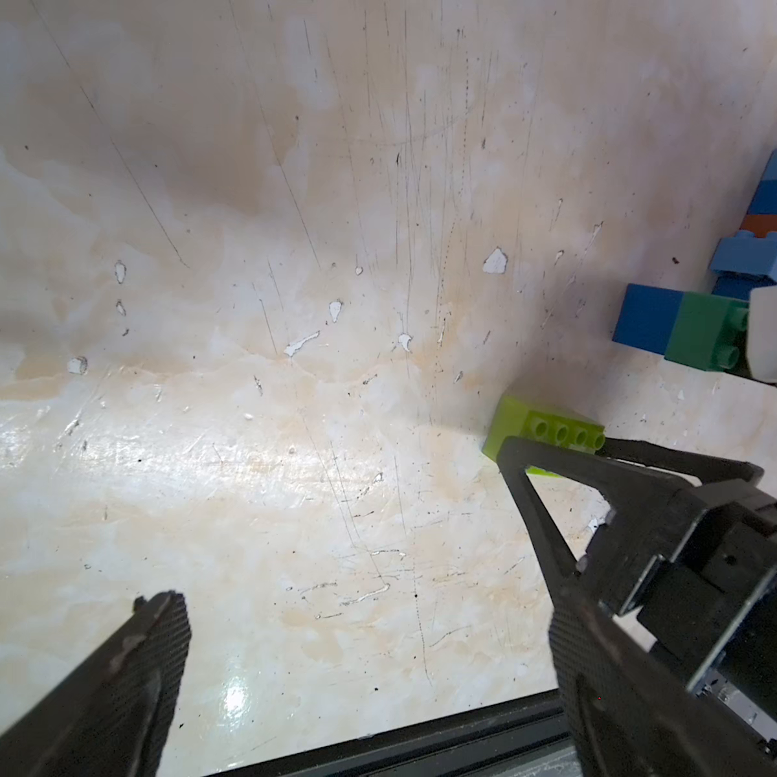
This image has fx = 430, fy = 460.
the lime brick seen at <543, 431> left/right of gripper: right
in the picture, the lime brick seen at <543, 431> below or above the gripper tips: above
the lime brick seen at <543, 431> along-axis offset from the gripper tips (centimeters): 12
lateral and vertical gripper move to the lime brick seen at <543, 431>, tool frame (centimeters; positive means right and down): (9, 3)
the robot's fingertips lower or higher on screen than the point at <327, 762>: higher
